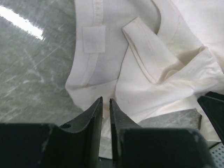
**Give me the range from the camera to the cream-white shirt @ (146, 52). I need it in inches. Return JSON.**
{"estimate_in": 7.2}

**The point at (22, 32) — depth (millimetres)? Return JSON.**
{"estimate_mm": 141}

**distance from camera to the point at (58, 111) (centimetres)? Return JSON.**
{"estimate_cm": 20.6}

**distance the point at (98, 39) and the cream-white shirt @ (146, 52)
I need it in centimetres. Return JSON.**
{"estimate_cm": 6.8}

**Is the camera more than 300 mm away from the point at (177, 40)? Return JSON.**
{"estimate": false}

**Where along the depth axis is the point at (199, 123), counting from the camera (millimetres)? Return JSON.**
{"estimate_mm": 344}

